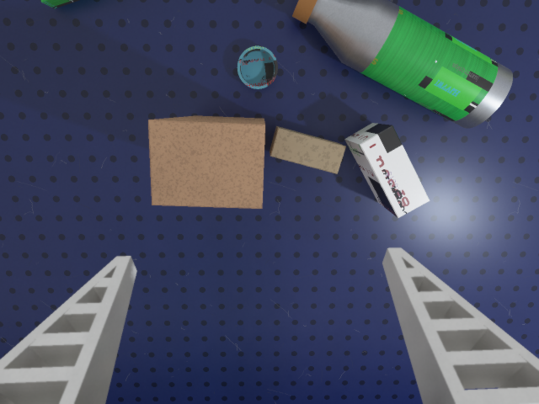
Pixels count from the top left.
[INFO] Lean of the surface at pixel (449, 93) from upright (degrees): 56°
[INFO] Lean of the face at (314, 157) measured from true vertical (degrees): 90°
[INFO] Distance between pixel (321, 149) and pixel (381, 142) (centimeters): 5 centimeters
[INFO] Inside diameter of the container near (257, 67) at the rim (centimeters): 3 centimeters
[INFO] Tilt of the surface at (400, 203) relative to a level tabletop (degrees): 0°
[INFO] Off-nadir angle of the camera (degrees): 15°
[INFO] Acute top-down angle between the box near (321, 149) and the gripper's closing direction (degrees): 16°
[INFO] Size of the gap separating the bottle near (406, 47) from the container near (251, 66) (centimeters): 3 centimeters
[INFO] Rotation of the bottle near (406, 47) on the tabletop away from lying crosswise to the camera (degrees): 26°
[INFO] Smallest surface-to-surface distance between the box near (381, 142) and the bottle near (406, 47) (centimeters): 3 centimeters
